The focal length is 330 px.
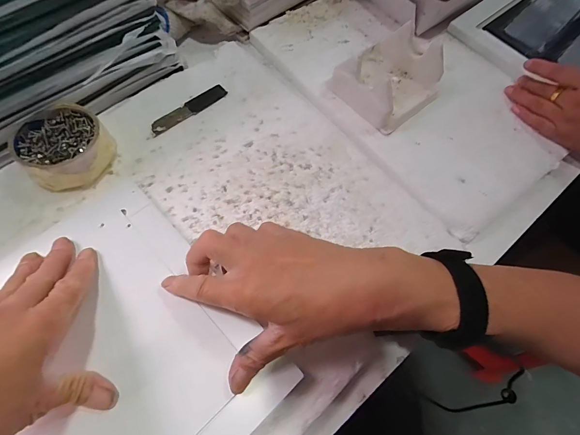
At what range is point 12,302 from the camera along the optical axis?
0.227 meters

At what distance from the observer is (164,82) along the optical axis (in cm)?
41.5

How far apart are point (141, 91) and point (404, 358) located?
42.0 centimetres

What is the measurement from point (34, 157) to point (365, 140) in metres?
0.349

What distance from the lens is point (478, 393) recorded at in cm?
103.2

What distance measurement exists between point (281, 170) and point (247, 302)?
18.0cm

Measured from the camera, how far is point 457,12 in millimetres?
474

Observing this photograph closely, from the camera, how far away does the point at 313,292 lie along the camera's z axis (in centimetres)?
21.9

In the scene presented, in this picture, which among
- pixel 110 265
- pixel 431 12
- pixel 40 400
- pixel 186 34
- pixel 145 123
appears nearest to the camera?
pixel 40 400

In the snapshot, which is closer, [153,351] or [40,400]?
[40,400]

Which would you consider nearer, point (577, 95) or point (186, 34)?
point (577, 95)

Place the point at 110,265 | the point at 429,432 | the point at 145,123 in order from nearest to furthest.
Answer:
the point at 110,265 → the point at 145,123 → the point at 429,432

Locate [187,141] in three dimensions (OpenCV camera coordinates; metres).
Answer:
(-0.118, -0.087, 0.378)

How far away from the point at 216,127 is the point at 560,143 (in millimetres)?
420

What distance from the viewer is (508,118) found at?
42.1cm

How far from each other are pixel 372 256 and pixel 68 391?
23.3cm

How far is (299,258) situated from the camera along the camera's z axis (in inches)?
9.30

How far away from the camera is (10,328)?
206 millimetres

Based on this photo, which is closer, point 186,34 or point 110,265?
point 110,265

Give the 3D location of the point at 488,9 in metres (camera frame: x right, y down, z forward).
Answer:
(0.308, -0.322, 0.512)

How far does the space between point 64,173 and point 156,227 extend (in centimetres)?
10.1

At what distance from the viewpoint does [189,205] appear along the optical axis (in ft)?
1.130

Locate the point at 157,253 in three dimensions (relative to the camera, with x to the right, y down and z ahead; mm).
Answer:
(-124, 33, 308)
